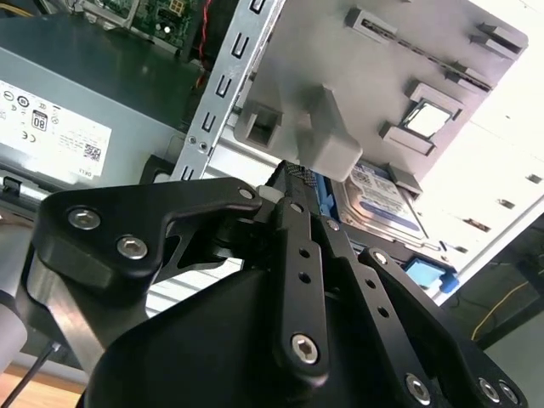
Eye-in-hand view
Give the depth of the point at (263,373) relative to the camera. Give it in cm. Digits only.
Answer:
6.3
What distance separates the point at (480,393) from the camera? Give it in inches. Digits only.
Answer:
2.9
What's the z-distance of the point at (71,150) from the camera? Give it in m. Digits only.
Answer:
0.216
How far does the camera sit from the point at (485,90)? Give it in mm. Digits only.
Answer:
307
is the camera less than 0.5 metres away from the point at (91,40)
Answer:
yes
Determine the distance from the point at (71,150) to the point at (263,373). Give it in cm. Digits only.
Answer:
20.9
